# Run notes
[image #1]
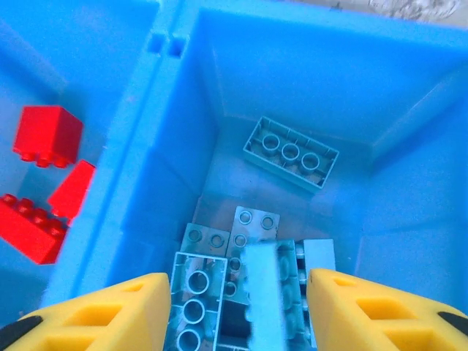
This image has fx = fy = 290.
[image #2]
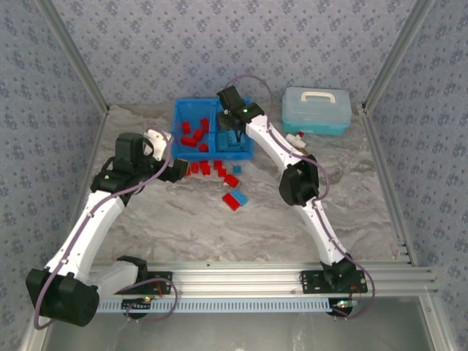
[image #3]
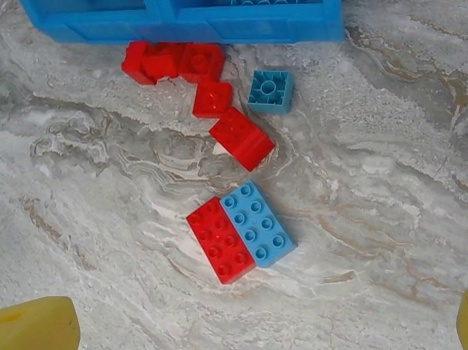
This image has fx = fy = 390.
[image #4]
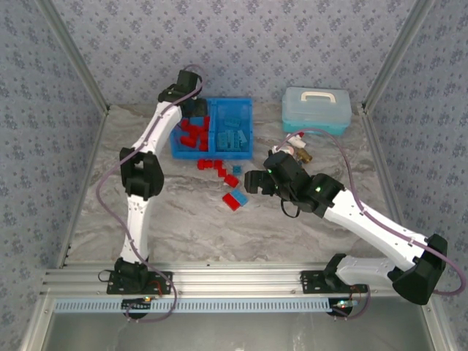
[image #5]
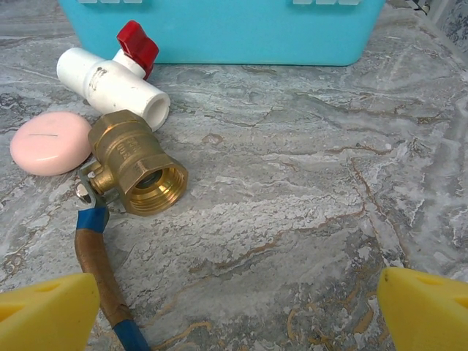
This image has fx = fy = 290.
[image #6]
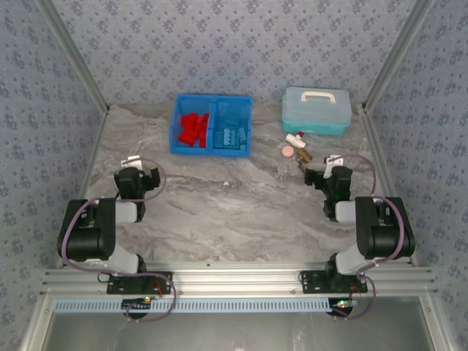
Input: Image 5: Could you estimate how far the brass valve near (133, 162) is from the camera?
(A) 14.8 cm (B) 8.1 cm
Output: A
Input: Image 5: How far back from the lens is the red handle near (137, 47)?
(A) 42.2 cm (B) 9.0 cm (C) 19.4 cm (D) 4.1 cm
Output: C
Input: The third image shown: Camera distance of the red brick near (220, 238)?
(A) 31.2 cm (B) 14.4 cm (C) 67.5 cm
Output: A
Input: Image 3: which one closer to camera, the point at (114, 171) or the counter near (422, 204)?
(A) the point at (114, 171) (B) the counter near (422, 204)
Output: B
